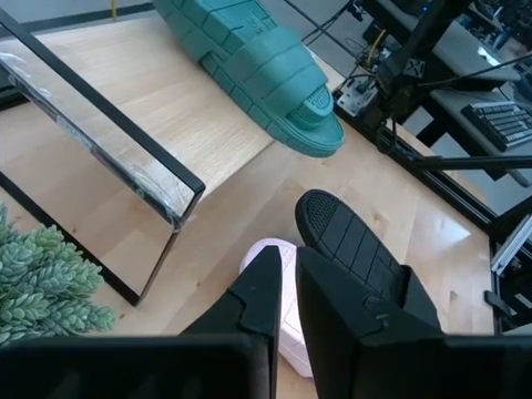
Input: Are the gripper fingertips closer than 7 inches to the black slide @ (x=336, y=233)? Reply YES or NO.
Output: NO
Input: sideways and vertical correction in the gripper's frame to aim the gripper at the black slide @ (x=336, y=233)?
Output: 3.2 inches right; 5.0 inches down
